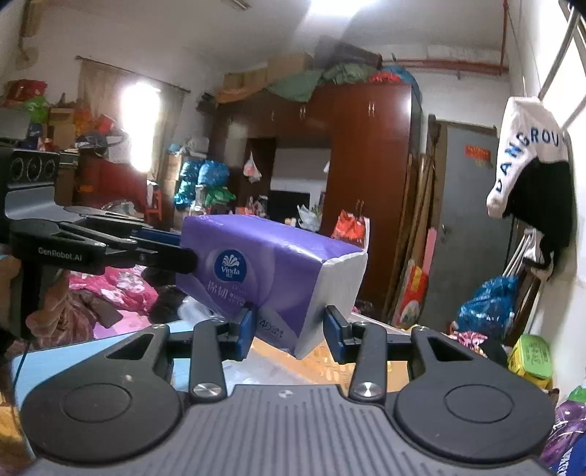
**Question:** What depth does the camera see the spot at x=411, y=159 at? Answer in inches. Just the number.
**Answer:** 89.8

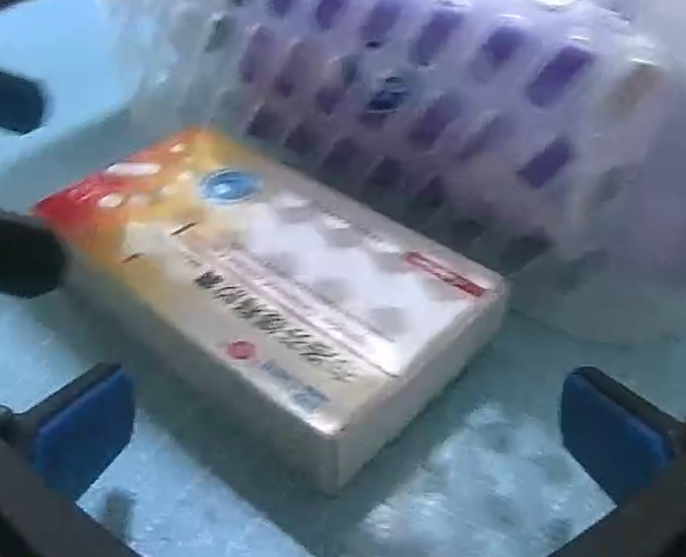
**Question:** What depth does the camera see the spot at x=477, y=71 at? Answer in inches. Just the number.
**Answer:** 7.1

